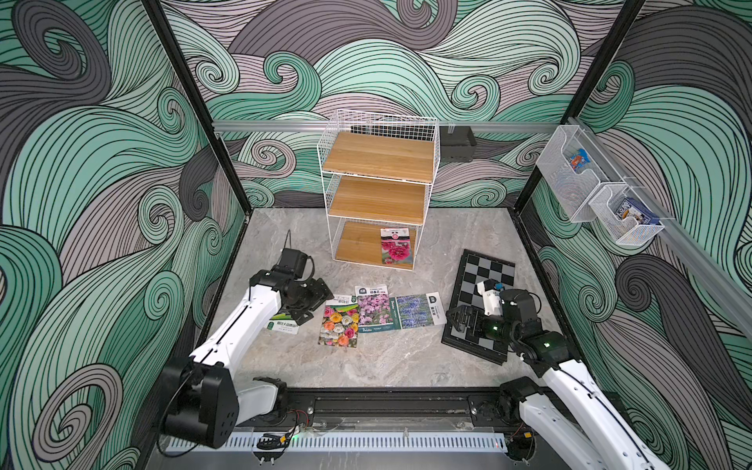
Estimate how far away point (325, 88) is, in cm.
89.7
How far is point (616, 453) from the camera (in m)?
0.426
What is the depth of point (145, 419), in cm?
71.4
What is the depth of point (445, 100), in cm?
92.4
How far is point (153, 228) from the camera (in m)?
0.743
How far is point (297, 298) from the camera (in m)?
0.687
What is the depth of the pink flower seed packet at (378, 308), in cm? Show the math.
Edge pixels: (358, 309), (399, 306)
Real span ≈ 13.5 cm
Span in pixels = √((399 - 358)² + (309 - 306)²) = 41 px
Focal length ≈ 280 px
Depth = focal length × real span / span in pixels = 280 × 13.5 / 41 = 92.2 cm
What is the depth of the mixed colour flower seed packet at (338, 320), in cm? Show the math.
Edge pixels: (337, 346), (339, 294)
Real span ≈ 16.7 cm
Span in pixels = √((339 - 337)² + (346 - 294)²) = 52 px
Depth = focal length × real span / span in pixels = 280 × 16.7 / 52 = 89.9 cm
